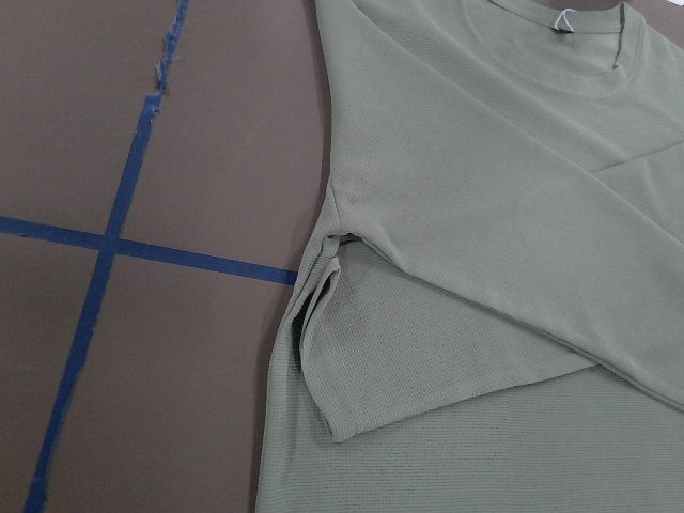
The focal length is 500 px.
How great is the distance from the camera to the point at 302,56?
39.4 centimetres

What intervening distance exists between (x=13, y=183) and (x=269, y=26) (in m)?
0.220

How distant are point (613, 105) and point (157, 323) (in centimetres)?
44.9

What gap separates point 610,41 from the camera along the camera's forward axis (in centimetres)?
50.2

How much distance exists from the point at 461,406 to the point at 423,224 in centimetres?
13.2

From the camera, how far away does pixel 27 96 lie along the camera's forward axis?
0.325 m

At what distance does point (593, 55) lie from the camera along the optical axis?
489 millimetres

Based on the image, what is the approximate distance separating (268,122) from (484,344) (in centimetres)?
22.5

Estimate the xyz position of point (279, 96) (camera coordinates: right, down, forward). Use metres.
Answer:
(-0.048, -0.123, 0.377)

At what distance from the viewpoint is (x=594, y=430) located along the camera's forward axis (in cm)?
35.6

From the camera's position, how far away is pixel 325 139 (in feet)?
1.237

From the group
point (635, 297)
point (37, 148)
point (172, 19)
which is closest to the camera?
point (37, 148)

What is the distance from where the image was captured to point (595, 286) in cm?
39.7

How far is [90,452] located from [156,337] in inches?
2.78

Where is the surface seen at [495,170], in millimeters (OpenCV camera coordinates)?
(125, -73, 408)

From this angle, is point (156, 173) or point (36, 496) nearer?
point (36, 496)

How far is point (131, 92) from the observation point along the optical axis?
13.62 inches

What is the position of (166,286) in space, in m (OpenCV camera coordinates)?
(-0.110, 0.017, 0.310)

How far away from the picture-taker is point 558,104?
45.4 centimetres

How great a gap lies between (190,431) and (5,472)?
9.4 centimetres

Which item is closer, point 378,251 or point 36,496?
point 36,496

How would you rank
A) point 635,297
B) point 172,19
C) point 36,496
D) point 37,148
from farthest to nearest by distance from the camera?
1. point 635,297
2. point 172,19
3. point 37,148
4. point 36,496

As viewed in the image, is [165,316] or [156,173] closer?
[165,316]
